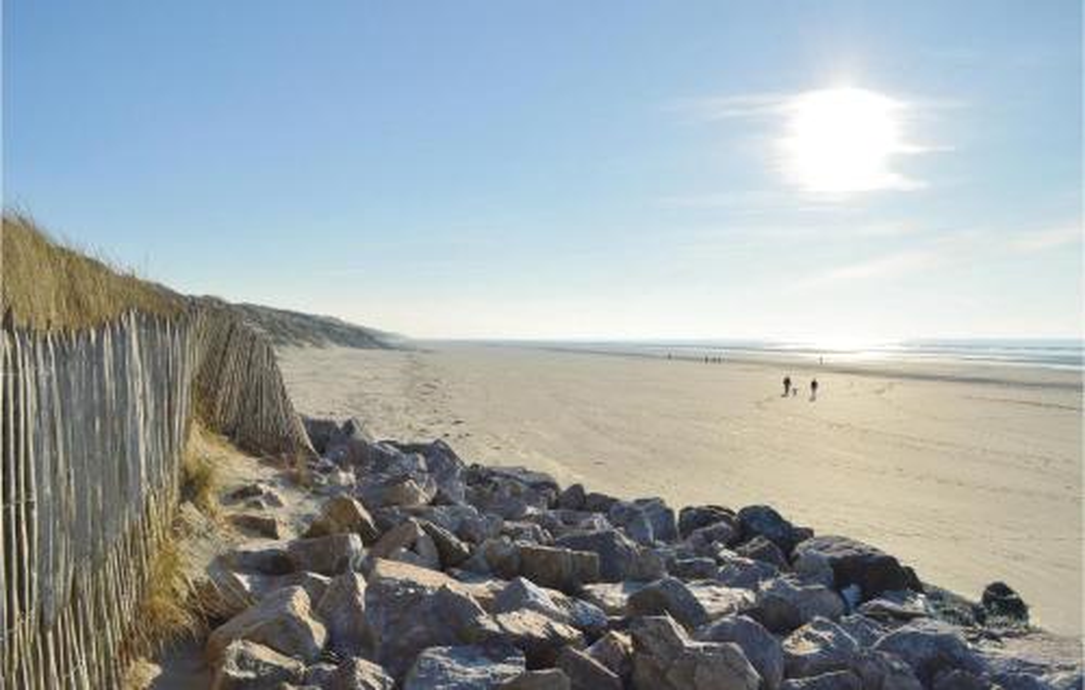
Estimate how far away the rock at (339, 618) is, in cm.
414.1
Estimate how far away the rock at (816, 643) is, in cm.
450.0
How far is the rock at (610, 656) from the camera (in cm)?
407.8
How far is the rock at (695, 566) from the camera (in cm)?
617.6
